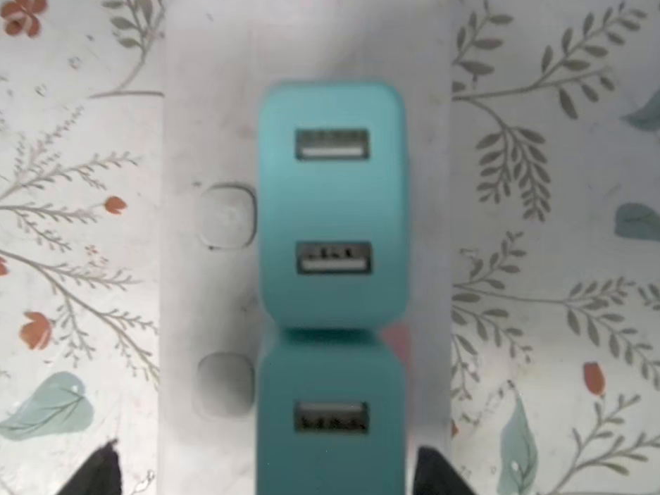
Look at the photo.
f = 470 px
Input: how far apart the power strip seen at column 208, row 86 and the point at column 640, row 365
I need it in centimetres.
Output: Around 16 cm
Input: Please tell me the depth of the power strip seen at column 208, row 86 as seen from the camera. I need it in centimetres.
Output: Around 12 cm
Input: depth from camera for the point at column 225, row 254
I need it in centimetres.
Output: Around 12 cm
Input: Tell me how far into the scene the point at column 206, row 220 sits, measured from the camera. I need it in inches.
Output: Around 5 in
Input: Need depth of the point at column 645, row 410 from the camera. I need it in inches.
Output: Around 7 in
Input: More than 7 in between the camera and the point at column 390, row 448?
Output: No
